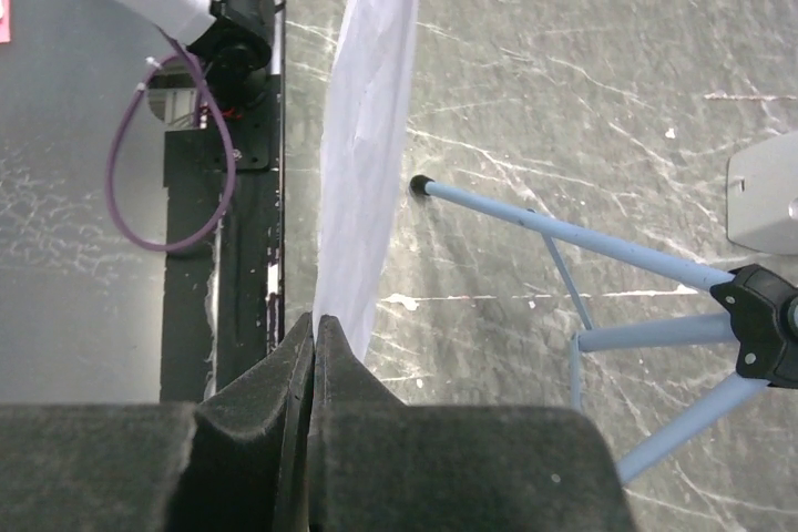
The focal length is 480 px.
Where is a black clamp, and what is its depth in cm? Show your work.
Position in the image: (757, 296)
Endpoints: (753, 265), (753, 378)
Apparent size = 378 - 265 = 113 px
Physical size ≈ 5.9 cm
Distance = focal length * physical size / apparent size = 480 * 5.9 / 113 = 25.1 cm
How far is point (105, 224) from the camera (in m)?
0.507
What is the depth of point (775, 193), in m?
0.465
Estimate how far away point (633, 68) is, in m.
0.552
